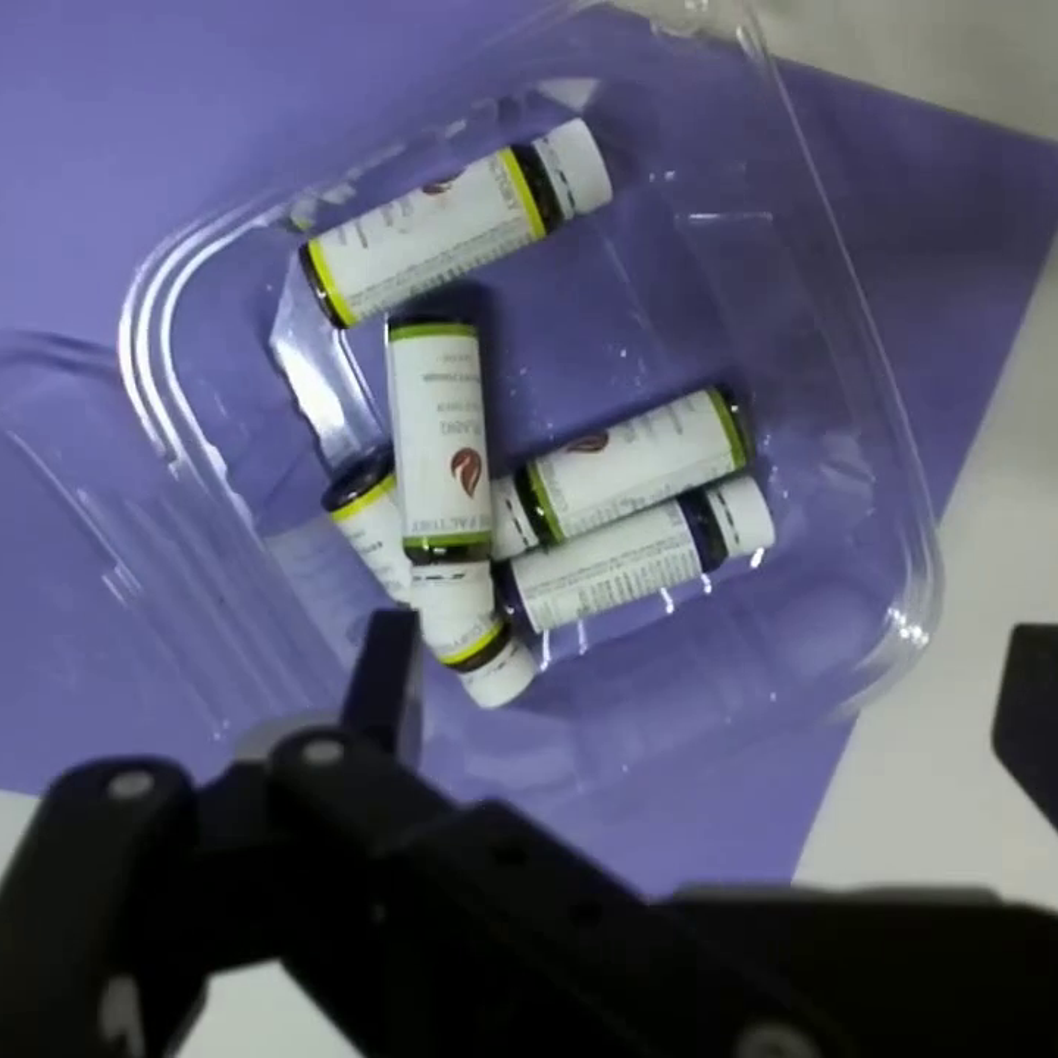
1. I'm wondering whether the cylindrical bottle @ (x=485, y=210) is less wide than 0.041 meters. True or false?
true
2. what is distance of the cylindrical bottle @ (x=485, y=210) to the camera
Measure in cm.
26.2
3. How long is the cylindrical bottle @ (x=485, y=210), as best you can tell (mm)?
78
